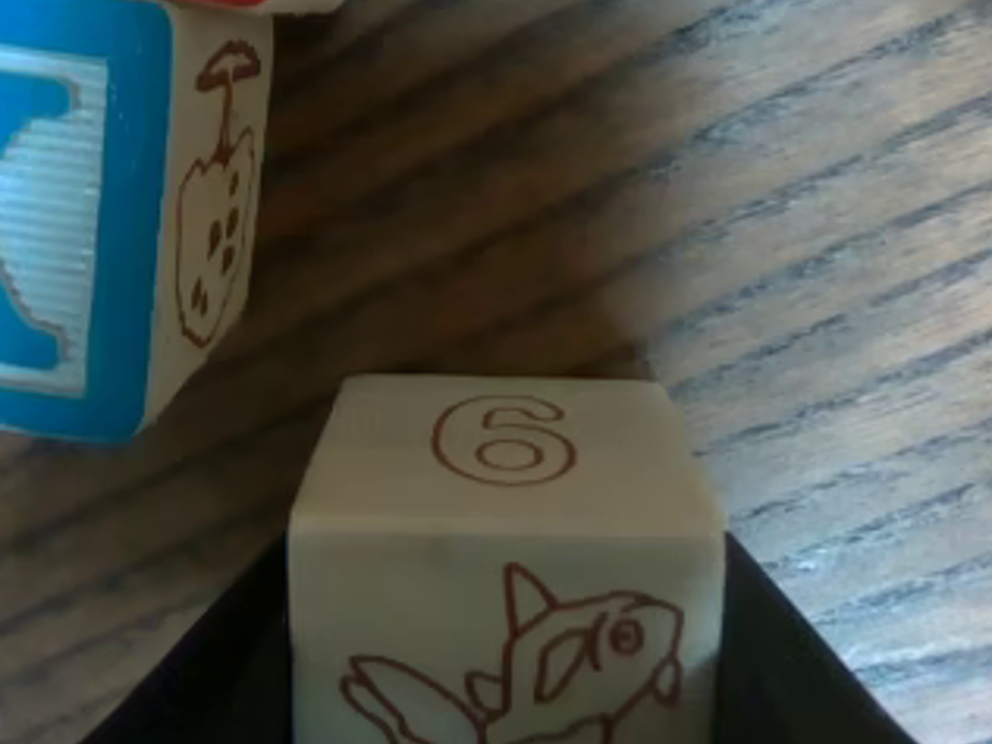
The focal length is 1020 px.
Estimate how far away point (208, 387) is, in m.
0.101
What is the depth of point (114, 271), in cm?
6.7
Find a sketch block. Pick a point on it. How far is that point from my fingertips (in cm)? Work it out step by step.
Where the fingertips would meet: at (477, 586), depth ≈ 9.5 cm
Sketch block: at (506, 554), depth ≈ 7.1 cm
Forward = object depth − fingertip depth = 7.1 − 9.5 = -2.4 cm
Right of the fingertips ≈ 0.2 cm
Down from the fingertips ≈ -1.1 cm
Distance = √(forward² + right² + down²) = √((-2.4)² + 0.2² + (-1.1)²) = 2.6 cm
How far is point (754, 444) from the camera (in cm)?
10.1
